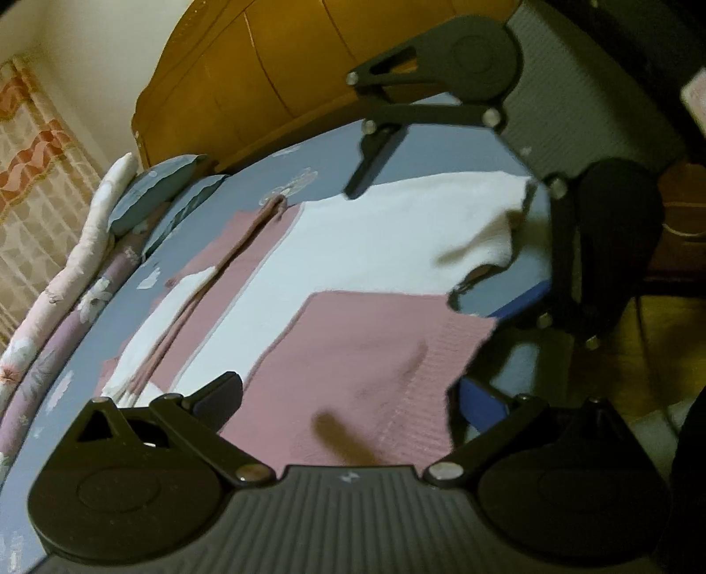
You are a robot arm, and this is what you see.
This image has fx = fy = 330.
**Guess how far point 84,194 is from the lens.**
Approximately 170.6 cm

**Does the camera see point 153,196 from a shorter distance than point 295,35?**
No

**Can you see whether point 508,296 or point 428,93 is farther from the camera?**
Point 428,93

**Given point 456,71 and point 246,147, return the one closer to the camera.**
Point 456,71

